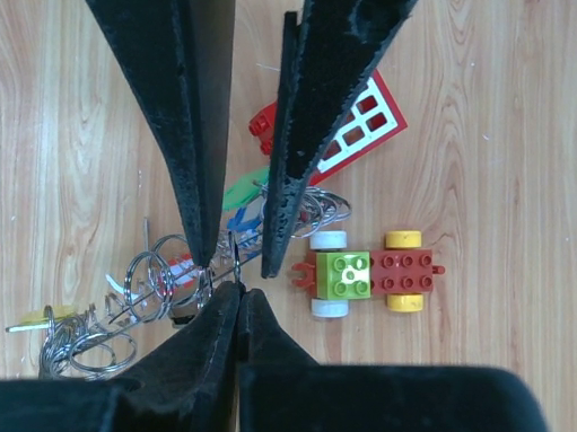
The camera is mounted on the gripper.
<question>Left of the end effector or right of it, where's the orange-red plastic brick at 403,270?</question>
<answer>right</answer>
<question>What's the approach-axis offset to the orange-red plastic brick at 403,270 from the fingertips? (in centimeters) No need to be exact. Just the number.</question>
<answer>13</answer>
